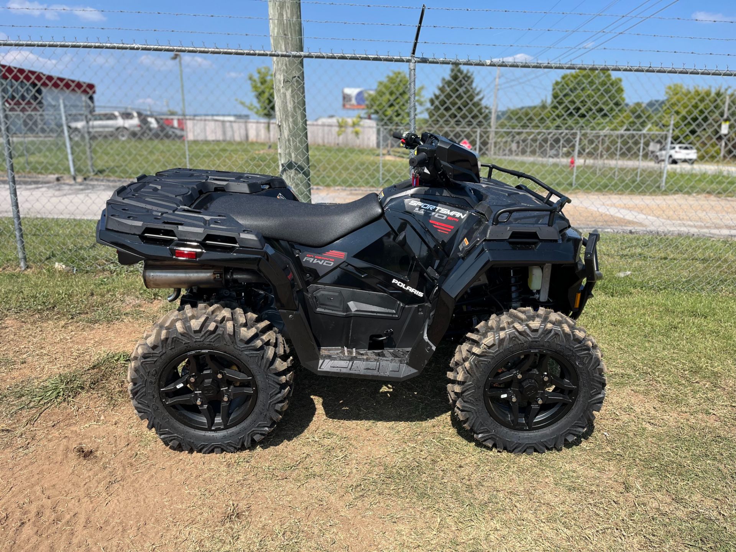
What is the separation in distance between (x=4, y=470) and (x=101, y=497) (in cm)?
63

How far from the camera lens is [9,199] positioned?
36.7 feet

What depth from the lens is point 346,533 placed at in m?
2.47

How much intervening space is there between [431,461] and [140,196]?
220cm

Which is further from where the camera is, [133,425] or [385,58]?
[385,58]

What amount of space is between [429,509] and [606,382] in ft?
4.38

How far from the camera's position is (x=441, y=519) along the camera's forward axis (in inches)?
101

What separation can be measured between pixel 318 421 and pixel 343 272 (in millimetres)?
976

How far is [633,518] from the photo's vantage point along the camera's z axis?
8.42ft

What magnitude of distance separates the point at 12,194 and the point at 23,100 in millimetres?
14293

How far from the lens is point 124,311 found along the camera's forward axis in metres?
4.94

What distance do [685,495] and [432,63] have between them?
3645 millimetres

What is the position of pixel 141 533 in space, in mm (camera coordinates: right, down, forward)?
(-1032, 1176, 2434)

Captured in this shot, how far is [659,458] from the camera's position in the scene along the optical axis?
9.93 feet

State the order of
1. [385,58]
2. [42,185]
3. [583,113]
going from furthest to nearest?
[583,113]
[42,185]
[385,58]

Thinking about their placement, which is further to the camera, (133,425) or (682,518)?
(133,425)

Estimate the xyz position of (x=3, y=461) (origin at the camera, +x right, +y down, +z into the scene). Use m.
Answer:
(-1.97, 1.00, 2.89)

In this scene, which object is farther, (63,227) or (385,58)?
(63,227)

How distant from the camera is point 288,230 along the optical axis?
297 cm

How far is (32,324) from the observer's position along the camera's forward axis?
179 inches

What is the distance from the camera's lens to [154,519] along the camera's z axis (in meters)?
2.52

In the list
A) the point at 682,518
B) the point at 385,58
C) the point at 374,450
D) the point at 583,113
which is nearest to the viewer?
the point at 682,518

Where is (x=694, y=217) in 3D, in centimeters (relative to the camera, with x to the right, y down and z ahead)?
(682, -122, 1116)
